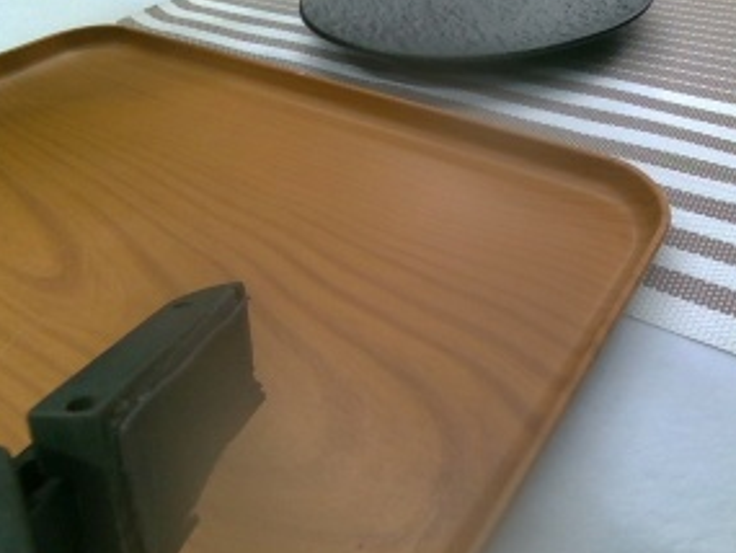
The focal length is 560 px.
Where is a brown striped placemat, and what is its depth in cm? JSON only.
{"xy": [719, 96], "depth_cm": 26.4}
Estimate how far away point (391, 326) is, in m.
0.17
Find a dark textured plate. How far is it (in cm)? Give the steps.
Location: (419, 9)
Opposite edges: (300, 10), (644, 10)
Apparent size = 644 - 300 = 344 px
Physical size ~ 19.0 cm
Distance from the camera = focal length * physical size / apparent size = 560 * 19.0 / 344 = 30.9 cm
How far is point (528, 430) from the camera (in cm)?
14.4
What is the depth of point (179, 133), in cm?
26.4
